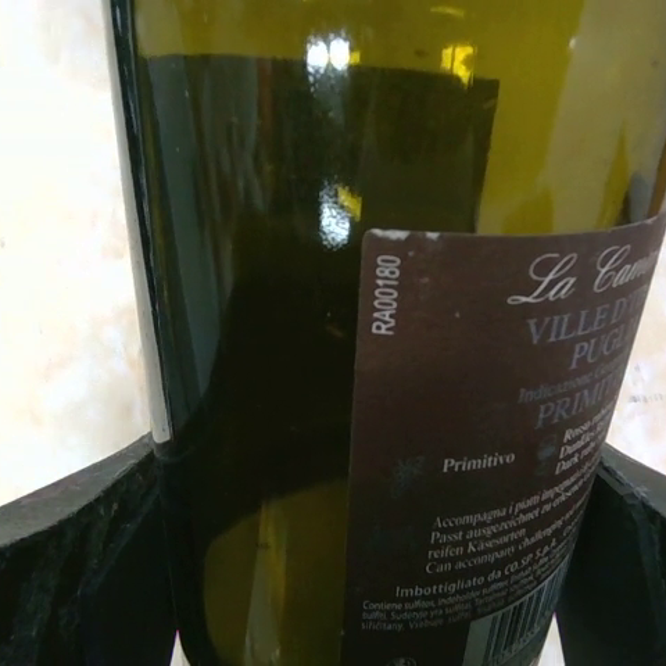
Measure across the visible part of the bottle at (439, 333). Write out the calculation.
Real size ≈ 6.1 cm
Edges: (143, 333), (634, 333)
Apparent size = 634 - 143 = 491 px
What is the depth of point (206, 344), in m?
0.07
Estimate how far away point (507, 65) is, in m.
0.05
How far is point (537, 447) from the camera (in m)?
0.07
